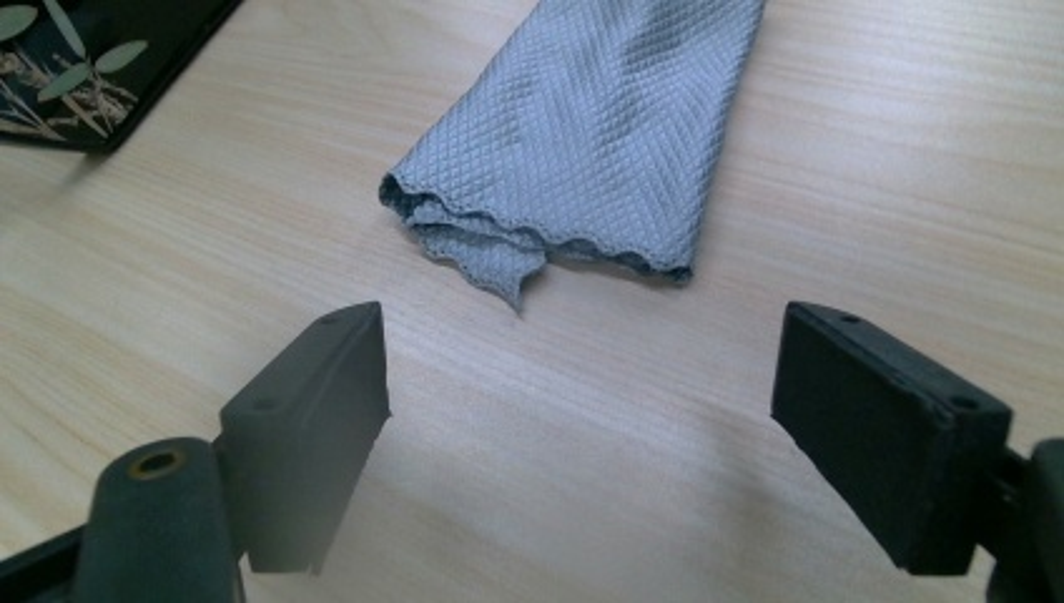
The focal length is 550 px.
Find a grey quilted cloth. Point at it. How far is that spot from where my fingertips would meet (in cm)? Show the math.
Where the fingertips would meet: pixel (574, 332), depth ≈ 11.2 cm
Grey quilted cloth: pixel (560, 167), depth ≈ 16.1 cm
Ahead = object depth - fingertip depth = 16.1 - 11.2 = 4.9 cm
Right of the fingertips ≈ 0.0 cm
Down from the fingertips ≈ -4.6 cm
Straight-line distance = sqrt(ahead^2 + right^2 + down^2) = sqrt(4.9^2 + 0.0^2 + (-4.6)^2) = 6.7 cm
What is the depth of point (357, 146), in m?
0.173
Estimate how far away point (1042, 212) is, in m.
0.141
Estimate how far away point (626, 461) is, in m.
0.117
